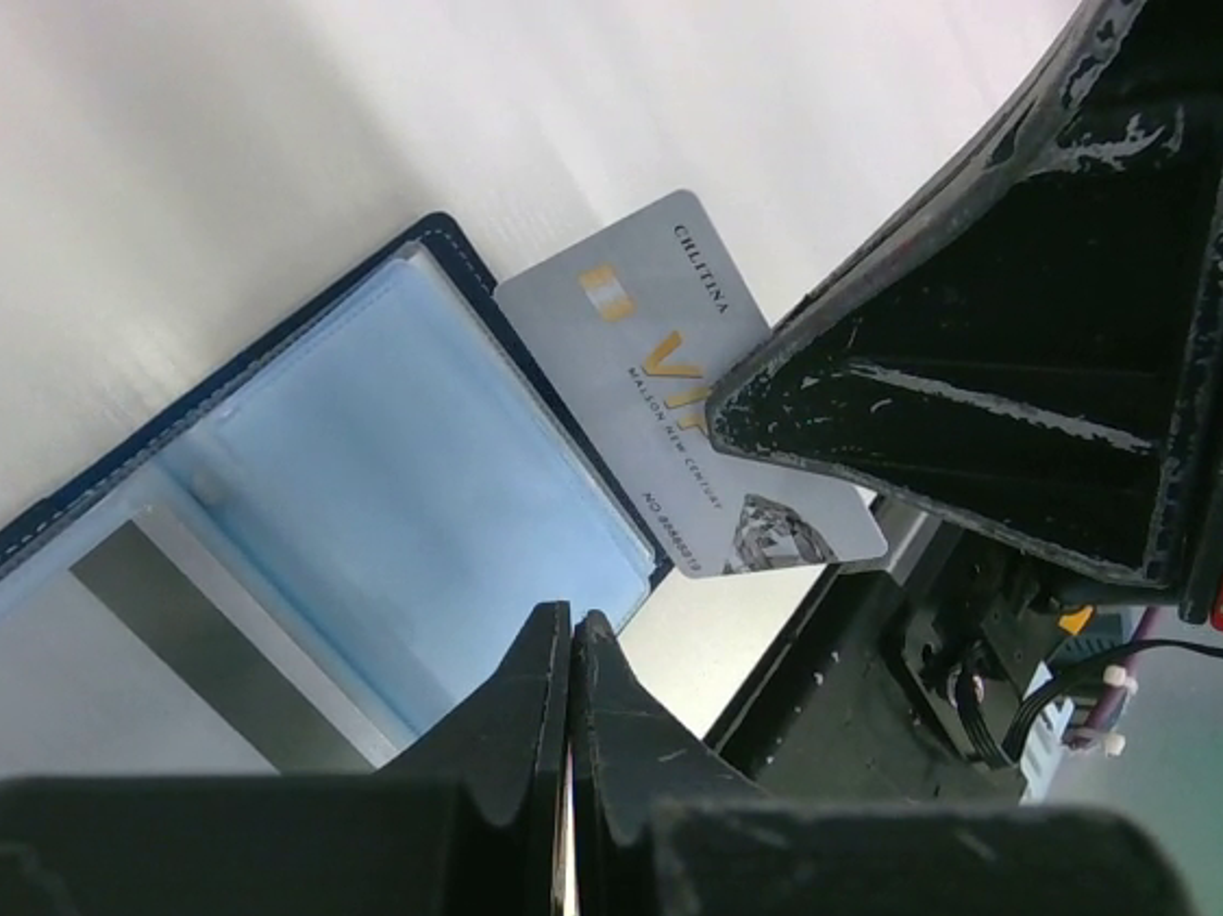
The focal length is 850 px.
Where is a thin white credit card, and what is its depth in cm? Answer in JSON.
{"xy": [640, 314], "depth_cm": 16.5}
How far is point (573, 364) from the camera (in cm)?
18.2
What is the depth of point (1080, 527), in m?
0.127
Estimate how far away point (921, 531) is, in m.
0.296
